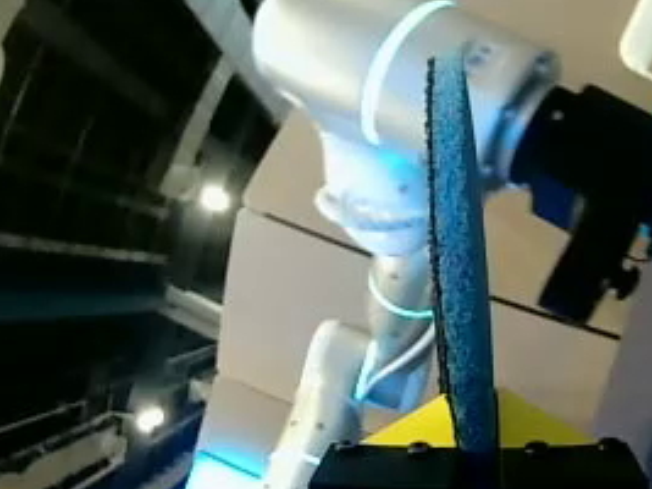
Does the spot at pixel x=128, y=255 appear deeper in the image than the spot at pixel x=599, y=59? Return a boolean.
true
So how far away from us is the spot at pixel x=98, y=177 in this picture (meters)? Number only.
5.05
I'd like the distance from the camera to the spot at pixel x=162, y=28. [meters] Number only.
4.87
